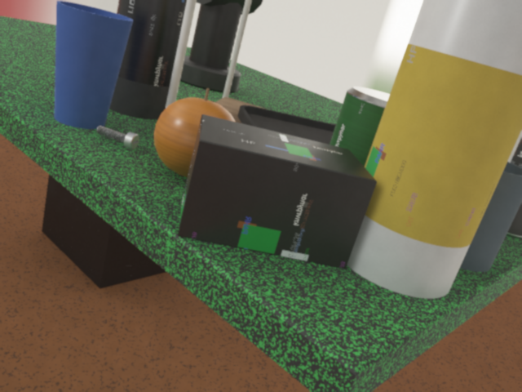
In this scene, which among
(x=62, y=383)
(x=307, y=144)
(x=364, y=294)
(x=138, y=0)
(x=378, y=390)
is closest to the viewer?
(x=364, y=294)

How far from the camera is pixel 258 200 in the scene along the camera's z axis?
33.5cm

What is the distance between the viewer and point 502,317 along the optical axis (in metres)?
2.55

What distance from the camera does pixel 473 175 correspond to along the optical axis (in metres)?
0.32

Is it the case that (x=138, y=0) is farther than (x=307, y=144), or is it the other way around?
(x=138, y=0)

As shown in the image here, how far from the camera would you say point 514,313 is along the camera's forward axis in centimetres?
263.3

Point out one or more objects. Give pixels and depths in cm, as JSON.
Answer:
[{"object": "box", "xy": [274, 193], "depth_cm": 33.5}, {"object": "cup", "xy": [87, 62], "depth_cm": 47.1}]

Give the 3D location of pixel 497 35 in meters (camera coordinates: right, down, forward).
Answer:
(0.134, -0.091, 0.291)

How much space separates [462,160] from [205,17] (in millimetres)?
644

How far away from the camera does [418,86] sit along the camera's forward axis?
1.048 ft

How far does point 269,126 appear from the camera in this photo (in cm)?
66.2

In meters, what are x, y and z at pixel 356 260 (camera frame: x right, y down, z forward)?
(0.067, 0.045, 0.360)

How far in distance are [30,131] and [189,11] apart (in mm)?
184

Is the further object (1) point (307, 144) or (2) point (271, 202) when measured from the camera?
(1) point (307, 144)

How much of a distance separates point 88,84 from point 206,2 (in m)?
0.41

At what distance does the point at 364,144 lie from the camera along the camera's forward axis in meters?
0.41

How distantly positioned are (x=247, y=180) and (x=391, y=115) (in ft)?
0.34

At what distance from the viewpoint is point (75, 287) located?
185.8cm
